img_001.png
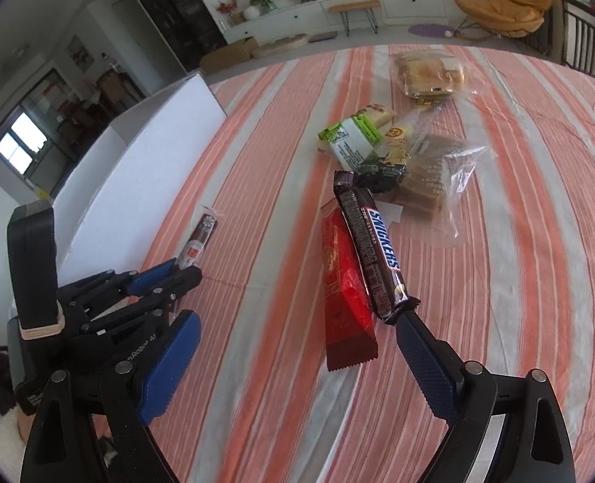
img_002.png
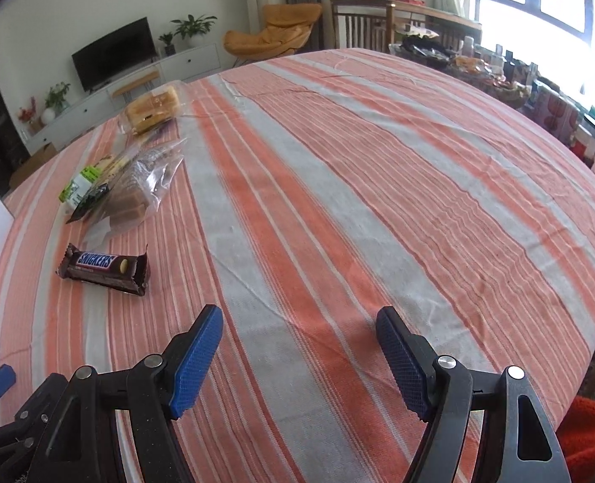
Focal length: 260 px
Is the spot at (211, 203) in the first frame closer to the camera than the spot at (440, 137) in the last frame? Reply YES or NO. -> NO
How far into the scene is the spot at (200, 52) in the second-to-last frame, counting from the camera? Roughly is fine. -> 2.45 meters
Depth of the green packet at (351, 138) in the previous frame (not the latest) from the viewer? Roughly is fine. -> 0.23 meters
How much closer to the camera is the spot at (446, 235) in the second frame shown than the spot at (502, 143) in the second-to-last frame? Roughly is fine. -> 0.04 meters
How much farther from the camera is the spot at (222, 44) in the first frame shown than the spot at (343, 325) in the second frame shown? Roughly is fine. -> 2.20 meters
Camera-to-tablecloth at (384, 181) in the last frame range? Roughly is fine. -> 0.19 meters
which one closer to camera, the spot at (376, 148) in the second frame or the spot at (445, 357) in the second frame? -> the spot at (445, 357) in the second frame
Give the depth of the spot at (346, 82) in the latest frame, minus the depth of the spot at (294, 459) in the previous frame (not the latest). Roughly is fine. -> 0.21 meters
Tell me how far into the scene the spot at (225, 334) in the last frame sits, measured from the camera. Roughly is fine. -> 0.12 meters
